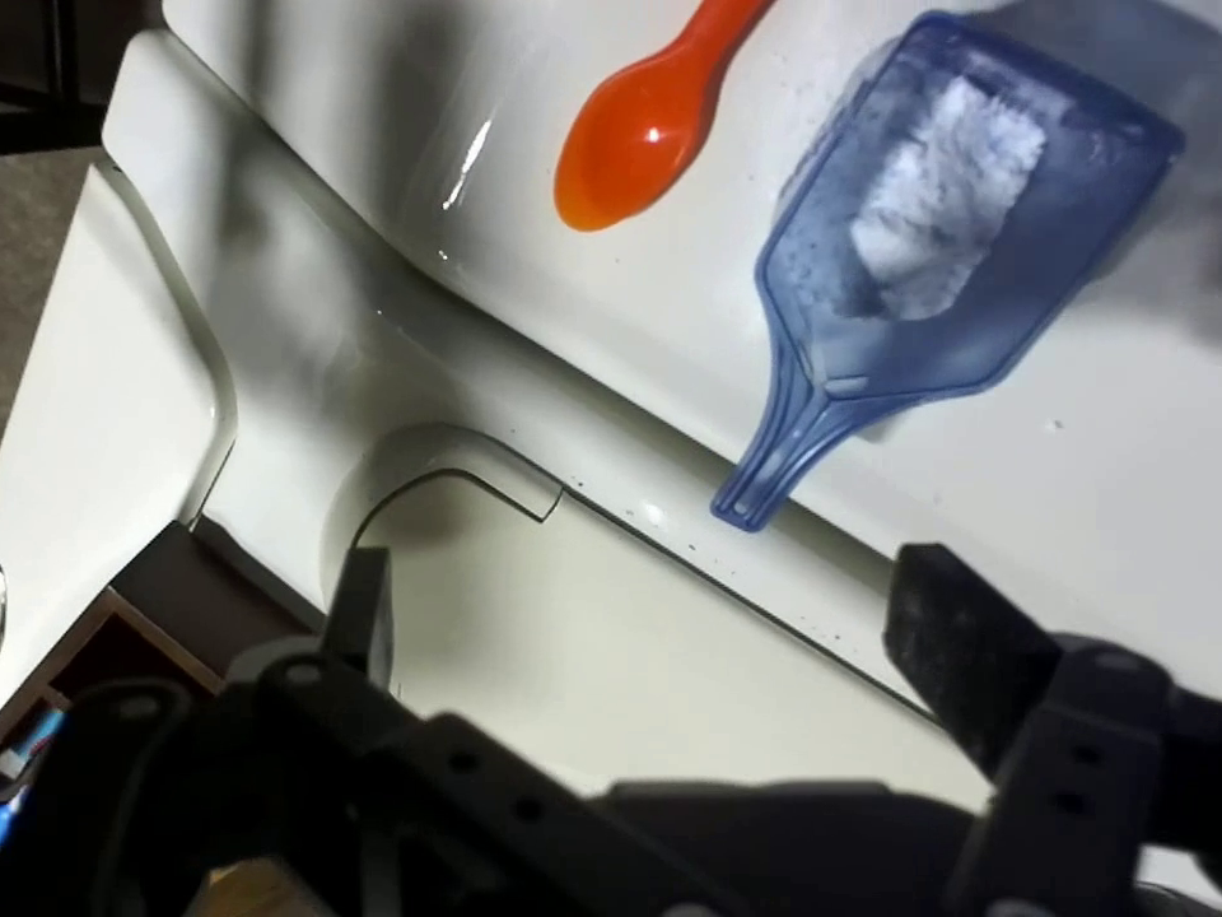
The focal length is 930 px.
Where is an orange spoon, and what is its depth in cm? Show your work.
Pixel: (643, 122)
Endpoints: (616, 73), (704, 139)
Size in the image = √((704 - 616)² + (139 - 73)²) = 110 px
Real size ≈ 3.1 cm
Distance = focal length × real size / size in the image = 930 × 3.1 / 110 = 26.2 cm
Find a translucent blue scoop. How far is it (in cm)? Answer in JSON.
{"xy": [982, 170], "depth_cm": 22.1}
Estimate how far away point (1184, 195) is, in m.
0.257
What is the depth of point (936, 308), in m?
0.232
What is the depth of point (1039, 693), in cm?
12.2
